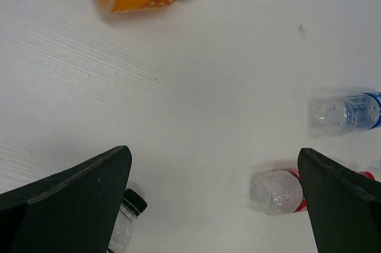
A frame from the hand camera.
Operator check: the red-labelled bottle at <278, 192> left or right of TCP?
Right.
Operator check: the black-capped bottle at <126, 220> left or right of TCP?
Left.
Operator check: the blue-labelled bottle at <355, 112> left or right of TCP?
Right.
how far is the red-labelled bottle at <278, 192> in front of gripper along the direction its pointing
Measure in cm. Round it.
10 cm.
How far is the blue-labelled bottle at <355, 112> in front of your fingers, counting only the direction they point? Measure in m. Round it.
0.23 m.
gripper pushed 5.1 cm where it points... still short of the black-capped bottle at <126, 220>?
Nope.
